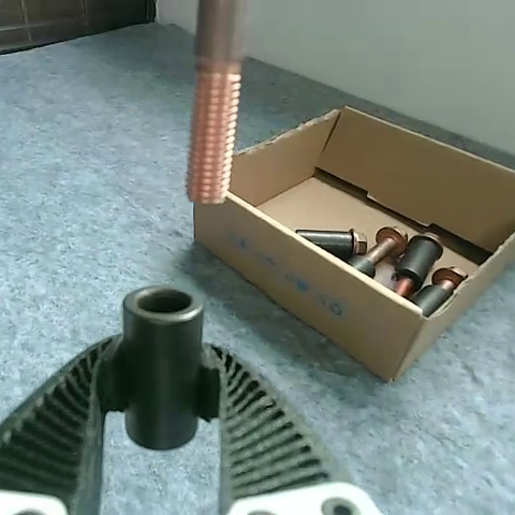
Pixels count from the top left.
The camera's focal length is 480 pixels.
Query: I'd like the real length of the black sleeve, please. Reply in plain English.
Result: Somewhere around 3.8 centimeters.
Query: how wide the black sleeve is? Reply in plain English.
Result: Maybe 1.9 centimeters.
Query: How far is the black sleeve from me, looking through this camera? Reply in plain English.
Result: Roughly 10.7 centimeters.
